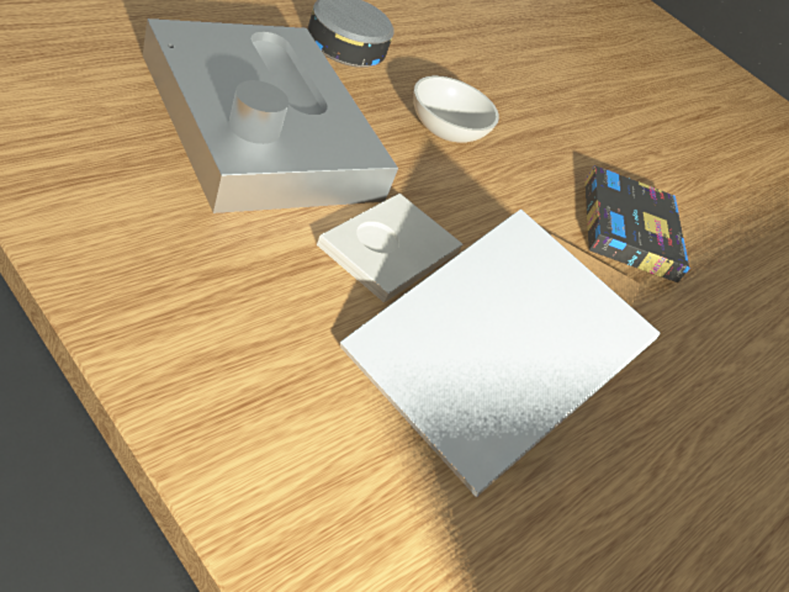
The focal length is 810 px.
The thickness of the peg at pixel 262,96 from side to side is 4.0 cm.
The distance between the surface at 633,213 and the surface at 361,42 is 30.9 cm.
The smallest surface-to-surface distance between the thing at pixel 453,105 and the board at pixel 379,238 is 10.4 cm.
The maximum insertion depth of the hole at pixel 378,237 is 0.4 cm.
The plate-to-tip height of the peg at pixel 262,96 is 2.9 cm.
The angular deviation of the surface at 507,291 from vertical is 67 degrees.
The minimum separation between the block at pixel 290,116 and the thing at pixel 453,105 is 7.4 cm.
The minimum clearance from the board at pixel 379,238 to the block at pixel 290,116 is 0.6 cm.
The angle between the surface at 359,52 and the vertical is 0 degrees.
